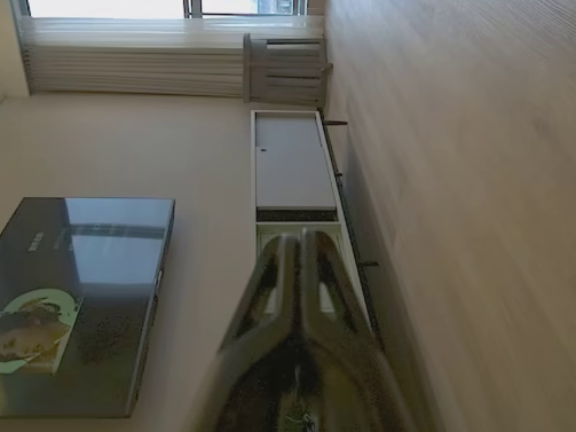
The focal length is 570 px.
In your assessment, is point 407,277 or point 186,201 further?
point 186,201

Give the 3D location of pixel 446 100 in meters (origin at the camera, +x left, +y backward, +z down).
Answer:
(-0.421, -1.487, -0.306)

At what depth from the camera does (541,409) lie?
1063mm

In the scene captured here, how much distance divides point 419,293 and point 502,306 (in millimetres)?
605

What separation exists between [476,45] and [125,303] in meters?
1.583

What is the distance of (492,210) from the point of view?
4.030 ft

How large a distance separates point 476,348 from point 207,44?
9.749 feet

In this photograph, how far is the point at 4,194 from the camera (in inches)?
118.73

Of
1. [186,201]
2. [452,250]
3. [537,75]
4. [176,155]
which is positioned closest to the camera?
[537,75]

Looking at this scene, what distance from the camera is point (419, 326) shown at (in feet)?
5.974

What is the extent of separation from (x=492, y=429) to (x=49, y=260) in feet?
6.017

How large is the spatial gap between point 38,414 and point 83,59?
2.749 meters

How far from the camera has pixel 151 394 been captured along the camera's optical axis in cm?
200.1

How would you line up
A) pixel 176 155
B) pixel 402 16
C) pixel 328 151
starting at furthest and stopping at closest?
pixel 176 155, pixel 328 151, pixel 402 16

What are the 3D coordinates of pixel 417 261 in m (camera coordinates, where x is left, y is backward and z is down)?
(-0.410, -1.820, 0.144)

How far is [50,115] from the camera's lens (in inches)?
148.30

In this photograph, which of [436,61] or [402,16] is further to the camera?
[402,16]

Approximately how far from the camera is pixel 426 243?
1.711 m

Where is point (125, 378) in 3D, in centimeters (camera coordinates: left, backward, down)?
(53.3, -194.3, 53.2)

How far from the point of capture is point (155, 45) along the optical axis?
12.397ft

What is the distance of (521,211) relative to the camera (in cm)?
109.3

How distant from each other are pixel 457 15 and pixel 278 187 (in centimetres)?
110.6
